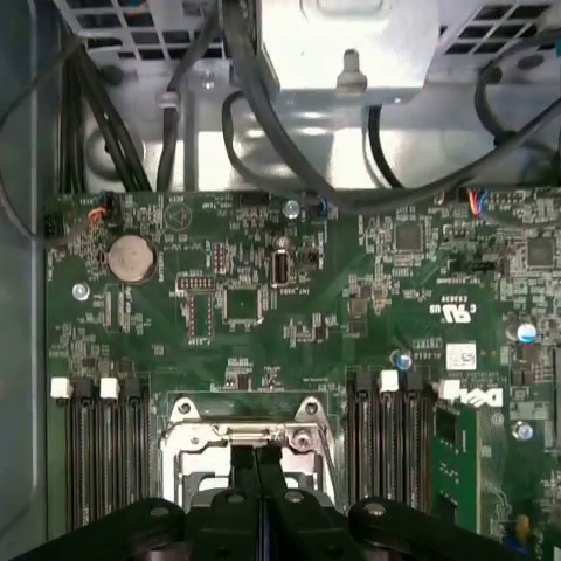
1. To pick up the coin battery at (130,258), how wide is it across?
Maybe 21 mm.
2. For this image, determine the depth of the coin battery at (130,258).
The depth is 202 mm.
